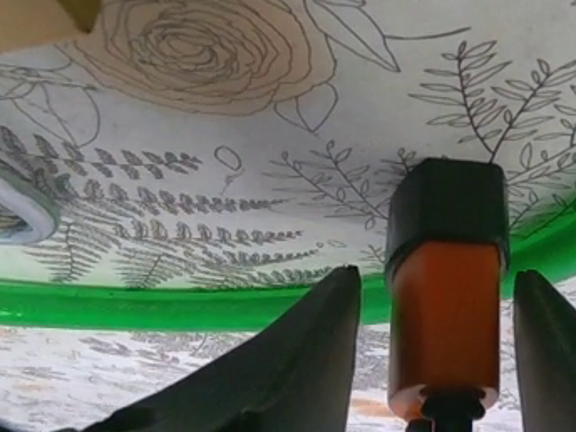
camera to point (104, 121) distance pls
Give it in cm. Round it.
13 centimetres.
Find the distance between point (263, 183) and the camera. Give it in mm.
150 millimetres from the camera.
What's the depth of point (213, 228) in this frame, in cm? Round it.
That's 18 centimetres.
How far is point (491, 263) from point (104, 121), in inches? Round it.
Roughly 3 inches.
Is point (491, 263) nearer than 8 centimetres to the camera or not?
Nope
